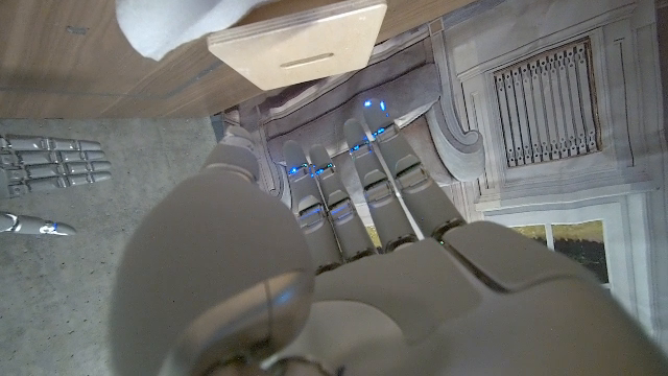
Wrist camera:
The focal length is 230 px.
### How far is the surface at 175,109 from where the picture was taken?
Roughly 708 mm

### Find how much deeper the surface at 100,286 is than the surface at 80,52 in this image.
Roughly 297 mm

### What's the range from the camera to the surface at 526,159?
Roughly 476 mm

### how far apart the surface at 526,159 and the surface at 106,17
Roughly 715 mm

